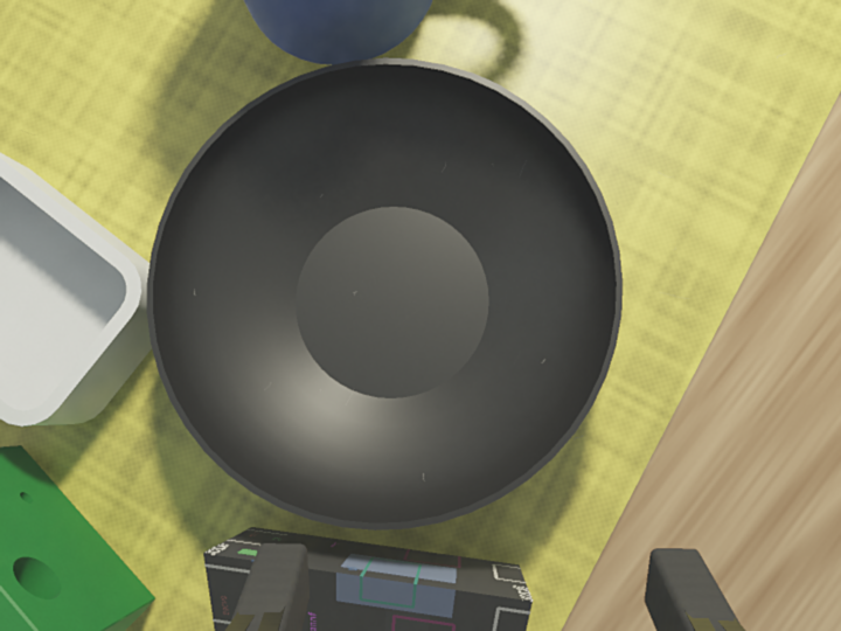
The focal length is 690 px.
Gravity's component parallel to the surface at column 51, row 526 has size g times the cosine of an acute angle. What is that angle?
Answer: 0°
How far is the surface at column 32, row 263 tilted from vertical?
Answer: 90°
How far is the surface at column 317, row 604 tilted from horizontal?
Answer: 38°
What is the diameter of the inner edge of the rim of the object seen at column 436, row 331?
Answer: 13.5 centimetres
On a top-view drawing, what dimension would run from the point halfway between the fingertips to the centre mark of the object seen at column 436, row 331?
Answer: 7.4 centimetres
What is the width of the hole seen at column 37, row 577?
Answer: 1.5 centimetres
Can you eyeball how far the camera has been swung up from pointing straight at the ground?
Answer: 9°
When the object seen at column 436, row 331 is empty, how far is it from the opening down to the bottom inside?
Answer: 3.3 centimetres
